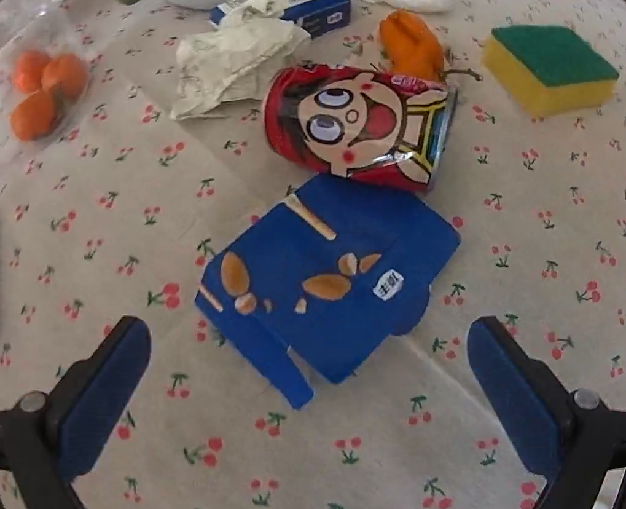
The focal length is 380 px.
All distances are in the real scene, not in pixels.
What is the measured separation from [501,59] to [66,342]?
0.303 meters

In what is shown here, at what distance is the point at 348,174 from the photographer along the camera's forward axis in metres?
0.158

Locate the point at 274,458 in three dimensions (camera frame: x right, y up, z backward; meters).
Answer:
(-0.016, -0.086, -0.141)

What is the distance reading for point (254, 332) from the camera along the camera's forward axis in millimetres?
144

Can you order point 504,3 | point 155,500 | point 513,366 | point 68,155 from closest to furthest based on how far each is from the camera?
point 513,366 < point 155,500 < point 68,155 < point 504,3

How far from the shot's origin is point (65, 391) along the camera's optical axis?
68mm

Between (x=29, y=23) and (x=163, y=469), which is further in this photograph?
(x=29, y=23)

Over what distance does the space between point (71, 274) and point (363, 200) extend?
0.159 meters

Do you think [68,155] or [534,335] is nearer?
[534,335]

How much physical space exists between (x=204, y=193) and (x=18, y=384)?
0.503ft

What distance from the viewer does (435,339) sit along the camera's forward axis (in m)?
0.159

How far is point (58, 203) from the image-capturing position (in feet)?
0.637

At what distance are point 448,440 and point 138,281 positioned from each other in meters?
0.161

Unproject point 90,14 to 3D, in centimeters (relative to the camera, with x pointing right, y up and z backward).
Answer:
(-22.5, 23.3, -27.2)

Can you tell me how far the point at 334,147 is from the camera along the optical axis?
0.156 meters

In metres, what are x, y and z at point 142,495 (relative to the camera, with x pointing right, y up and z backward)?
(-0.075, -0.111, -0.133)

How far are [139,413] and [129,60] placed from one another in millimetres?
254

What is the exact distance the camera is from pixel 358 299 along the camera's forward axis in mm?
146

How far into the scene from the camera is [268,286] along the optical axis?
14.7cm

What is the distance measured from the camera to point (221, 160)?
7.86 inches

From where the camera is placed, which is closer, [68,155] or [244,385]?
[244,385]

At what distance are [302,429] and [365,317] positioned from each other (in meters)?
0.055

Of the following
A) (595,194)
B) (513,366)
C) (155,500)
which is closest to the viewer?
(513,366)
